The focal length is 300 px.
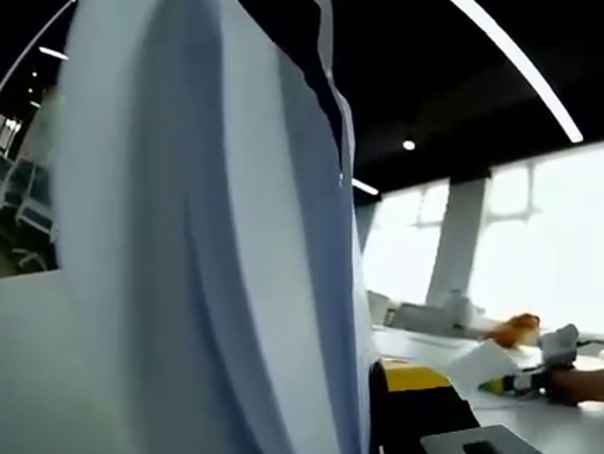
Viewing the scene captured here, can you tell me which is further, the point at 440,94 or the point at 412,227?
the point at 412,227

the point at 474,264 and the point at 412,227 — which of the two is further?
the point at 412,227

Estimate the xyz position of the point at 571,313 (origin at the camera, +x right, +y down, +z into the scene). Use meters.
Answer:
(2.109, 0.737, 1.547)

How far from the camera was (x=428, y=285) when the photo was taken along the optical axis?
10.605ft

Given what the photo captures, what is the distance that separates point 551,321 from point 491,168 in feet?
6.329

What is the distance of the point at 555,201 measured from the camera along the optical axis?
1.987m

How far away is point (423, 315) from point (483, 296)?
3.975 feet

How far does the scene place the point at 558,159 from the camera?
204.3 centimetres

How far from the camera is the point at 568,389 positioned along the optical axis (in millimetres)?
262

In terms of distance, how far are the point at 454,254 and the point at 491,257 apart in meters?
0.511

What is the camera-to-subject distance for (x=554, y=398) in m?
0.293

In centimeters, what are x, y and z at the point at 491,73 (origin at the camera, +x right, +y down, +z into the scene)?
(153.9, -133.2, 186.5)

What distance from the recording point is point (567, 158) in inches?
76.53

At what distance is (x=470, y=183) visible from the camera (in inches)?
123.34

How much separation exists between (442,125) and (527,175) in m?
1.103

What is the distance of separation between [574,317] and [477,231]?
1.499m

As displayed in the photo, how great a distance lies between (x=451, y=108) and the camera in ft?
8.270

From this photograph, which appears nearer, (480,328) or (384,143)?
(480,328)

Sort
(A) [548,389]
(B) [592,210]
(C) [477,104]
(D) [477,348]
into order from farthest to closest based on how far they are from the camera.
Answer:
(C) [477,104], (B) [592,210], (D) [477,348], (A) [548,389]

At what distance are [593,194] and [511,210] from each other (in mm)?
963

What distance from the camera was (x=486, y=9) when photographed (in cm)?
111.7

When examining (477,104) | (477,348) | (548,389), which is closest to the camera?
(548,389)

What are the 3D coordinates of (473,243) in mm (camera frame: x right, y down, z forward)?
(1846, 191, 2806)
